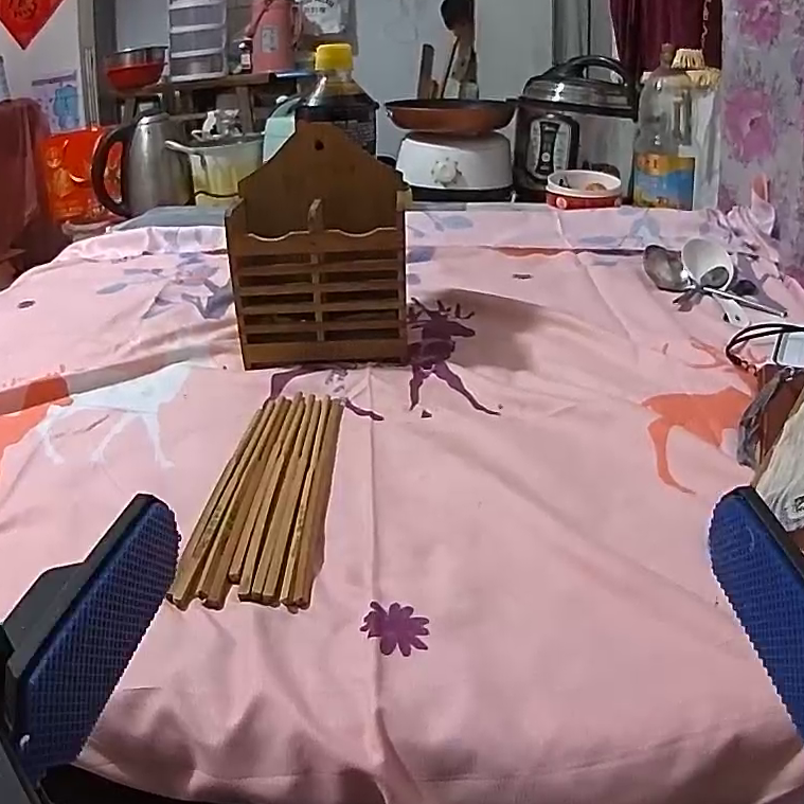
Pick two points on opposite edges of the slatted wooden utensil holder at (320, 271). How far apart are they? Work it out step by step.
True size ≈ 14.6 cm
Edge pixels: (227, 245), (406, 243)
Size in the image = √((406 - 227)² + (245 - 243)²) = 179 px
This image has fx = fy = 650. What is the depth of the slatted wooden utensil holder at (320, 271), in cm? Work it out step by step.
Depth = focal length · true size / size in the image = 650 · 14.6 / 179 = 53.0 cm
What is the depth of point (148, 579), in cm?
9.7
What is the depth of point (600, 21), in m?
2.309
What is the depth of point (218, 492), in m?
0.379
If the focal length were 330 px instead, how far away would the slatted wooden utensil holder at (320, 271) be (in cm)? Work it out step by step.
Depth = focal length · true size / size in the image = 330 · 14.6 / 179 = 26.9 cm
